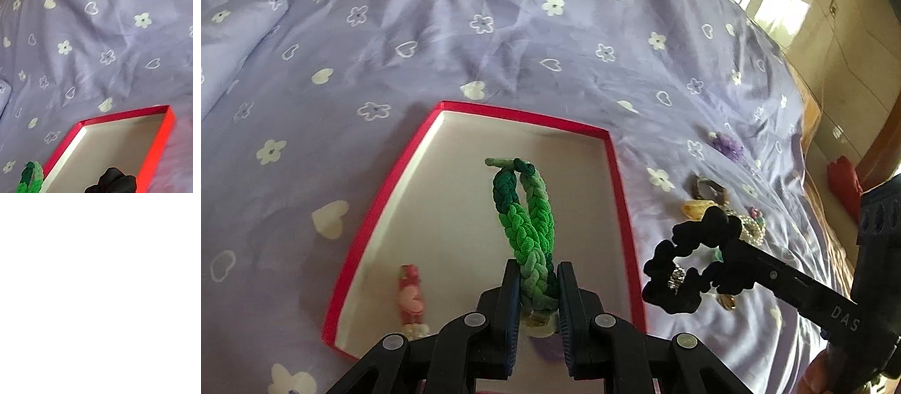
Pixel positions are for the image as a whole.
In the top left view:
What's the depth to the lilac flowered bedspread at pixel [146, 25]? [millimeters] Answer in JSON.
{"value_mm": 502}

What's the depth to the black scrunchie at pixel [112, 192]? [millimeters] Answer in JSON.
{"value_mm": 112}

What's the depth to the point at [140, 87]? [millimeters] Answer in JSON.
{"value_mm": 426}

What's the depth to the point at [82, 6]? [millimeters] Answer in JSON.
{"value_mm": 537}

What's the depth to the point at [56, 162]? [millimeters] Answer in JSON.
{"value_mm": 370}

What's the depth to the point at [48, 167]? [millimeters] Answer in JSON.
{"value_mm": 357}

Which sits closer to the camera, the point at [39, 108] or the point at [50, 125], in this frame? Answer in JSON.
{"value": "point at [50, 125]"}

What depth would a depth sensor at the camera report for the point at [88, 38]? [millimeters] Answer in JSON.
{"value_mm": 573}

